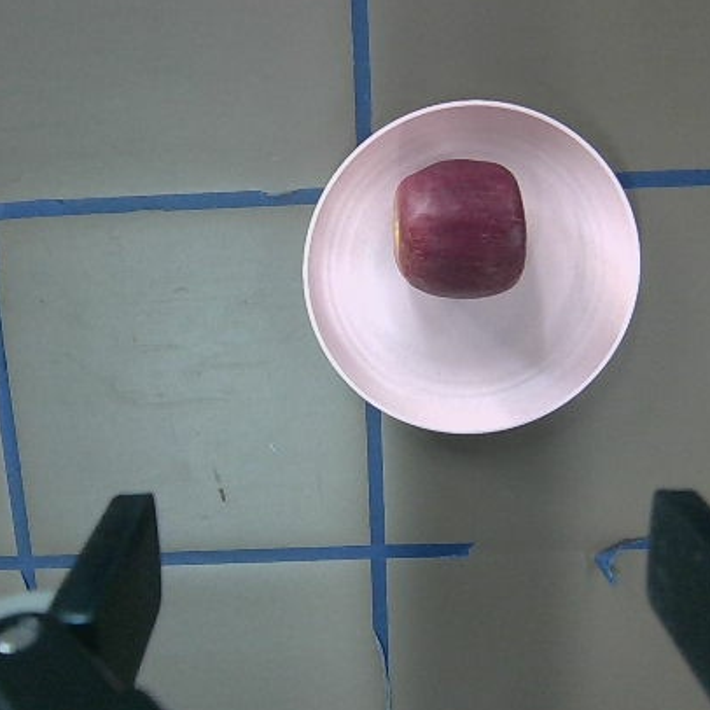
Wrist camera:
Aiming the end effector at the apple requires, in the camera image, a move up.
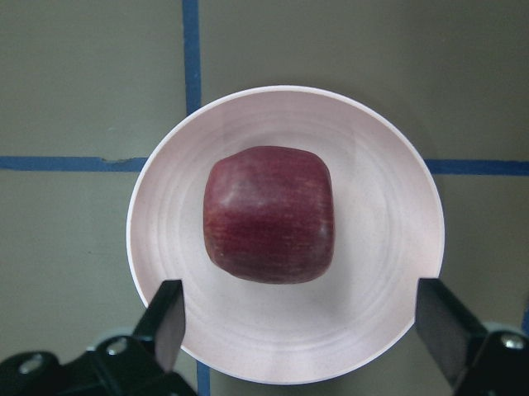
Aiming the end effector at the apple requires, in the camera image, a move up.
